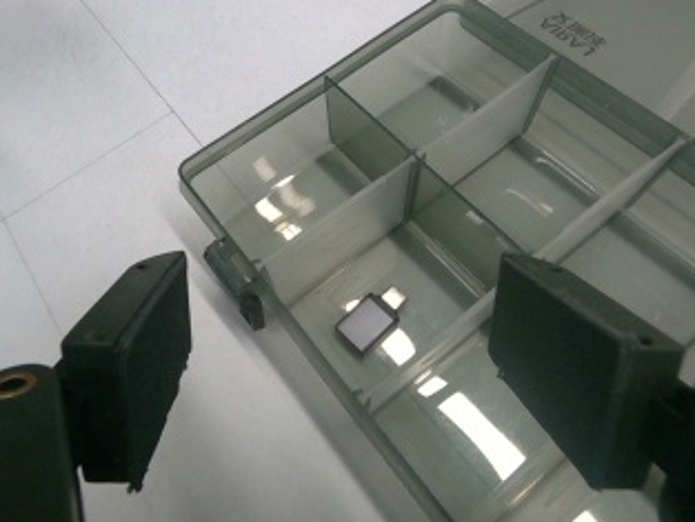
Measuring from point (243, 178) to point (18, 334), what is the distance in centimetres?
11.0

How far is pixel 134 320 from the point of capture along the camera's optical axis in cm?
6.8

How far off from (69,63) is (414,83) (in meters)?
0.180

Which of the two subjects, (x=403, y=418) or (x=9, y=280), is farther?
(x=9, y=280)

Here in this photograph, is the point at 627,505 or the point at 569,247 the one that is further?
the point at 569,247

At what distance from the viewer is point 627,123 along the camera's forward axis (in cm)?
16.8

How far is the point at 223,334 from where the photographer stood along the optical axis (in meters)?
0.178

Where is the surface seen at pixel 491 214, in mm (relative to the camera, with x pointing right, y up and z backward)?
(55, 18, -195)

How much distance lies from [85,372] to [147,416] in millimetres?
14

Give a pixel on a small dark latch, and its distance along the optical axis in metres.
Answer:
[252,298], 0.152 metres

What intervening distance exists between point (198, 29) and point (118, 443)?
24.1cm

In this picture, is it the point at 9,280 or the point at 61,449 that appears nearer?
the point at 61,449

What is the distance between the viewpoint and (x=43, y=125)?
0.225 meters

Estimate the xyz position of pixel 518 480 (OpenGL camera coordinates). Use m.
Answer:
(0.052, -0.068, -0.155)

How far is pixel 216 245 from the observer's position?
151 mm

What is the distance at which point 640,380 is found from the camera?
73mm

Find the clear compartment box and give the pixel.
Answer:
(449,218)

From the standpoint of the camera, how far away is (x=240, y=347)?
0.176 metres

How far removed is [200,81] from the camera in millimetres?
233
